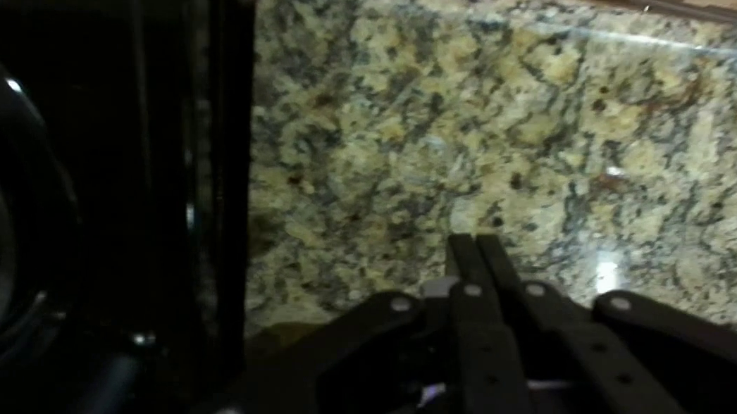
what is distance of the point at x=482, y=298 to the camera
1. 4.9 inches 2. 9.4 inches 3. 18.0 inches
1

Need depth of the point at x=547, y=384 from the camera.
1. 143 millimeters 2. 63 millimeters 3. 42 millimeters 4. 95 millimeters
4

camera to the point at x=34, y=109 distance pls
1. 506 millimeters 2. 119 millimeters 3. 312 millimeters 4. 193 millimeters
4

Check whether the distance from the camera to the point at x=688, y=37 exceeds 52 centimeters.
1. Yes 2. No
2

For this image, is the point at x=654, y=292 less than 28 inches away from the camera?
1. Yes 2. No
1

